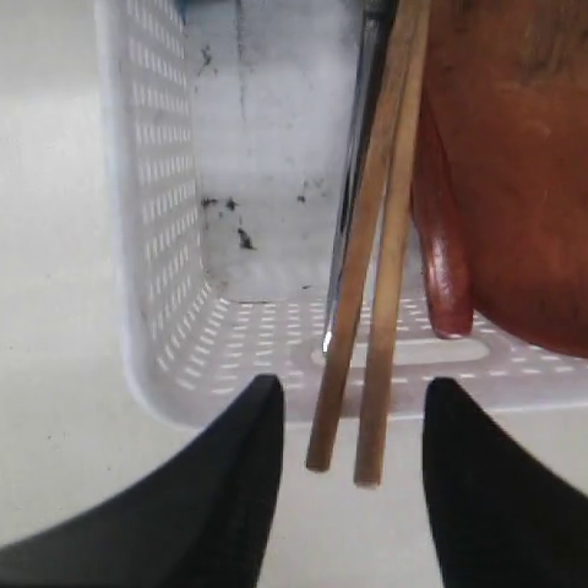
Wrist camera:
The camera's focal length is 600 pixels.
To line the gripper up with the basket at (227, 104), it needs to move 40 millimeters left.
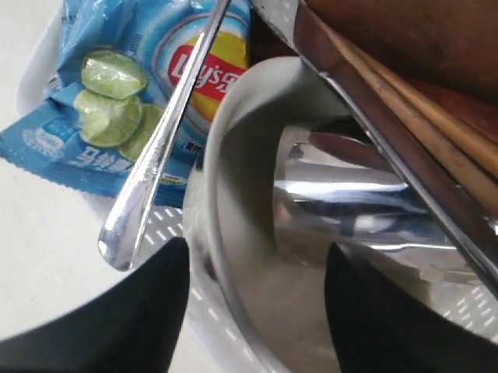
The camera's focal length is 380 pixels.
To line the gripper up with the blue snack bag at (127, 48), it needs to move 48 millimeters left.
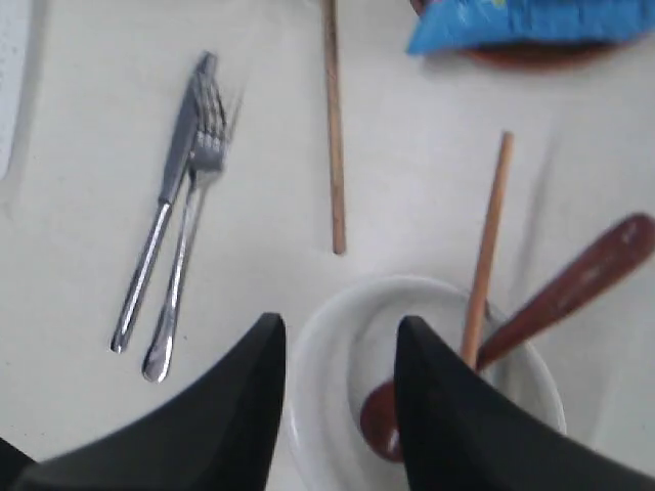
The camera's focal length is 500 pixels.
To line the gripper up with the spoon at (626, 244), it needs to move 100 millimeters right.
